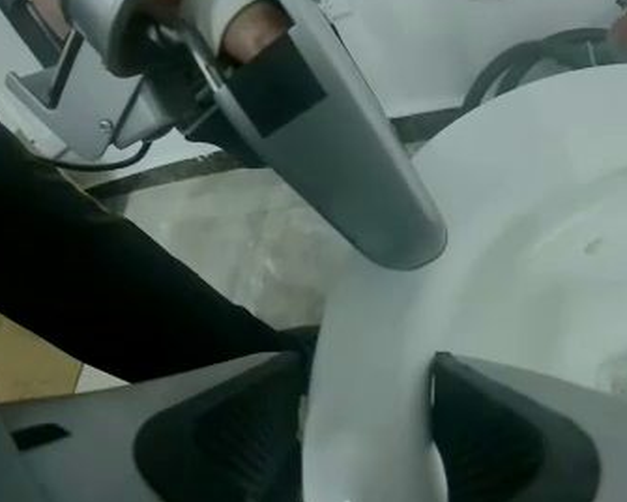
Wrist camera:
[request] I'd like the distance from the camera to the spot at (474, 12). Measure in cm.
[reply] roughly 39.4 centimetres
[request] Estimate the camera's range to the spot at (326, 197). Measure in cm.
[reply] roughly 7.3 centimetres
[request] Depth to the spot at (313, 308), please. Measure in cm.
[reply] roughly 58.8 centimetres
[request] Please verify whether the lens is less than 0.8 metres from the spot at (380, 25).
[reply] yes
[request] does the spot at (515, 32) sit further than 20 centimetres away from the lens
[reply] yes
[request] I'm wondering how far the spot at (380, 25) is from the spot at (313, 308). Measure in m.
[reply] roughly 0.621 metres
